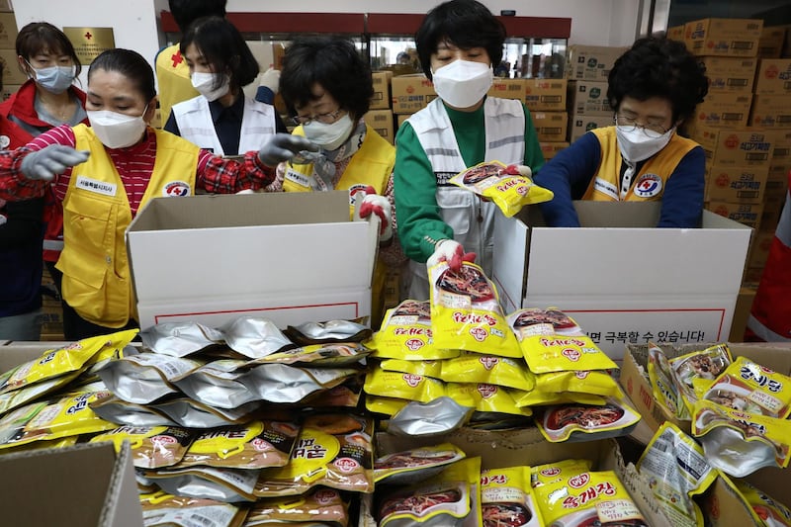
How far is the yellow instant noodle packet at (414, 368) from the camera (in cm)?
95.5
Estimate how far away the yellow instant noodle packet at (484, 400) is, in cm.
92.2
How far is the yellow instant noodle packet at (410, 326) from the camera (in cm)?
101.0
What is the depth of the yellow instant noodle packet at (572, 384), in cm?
88.1
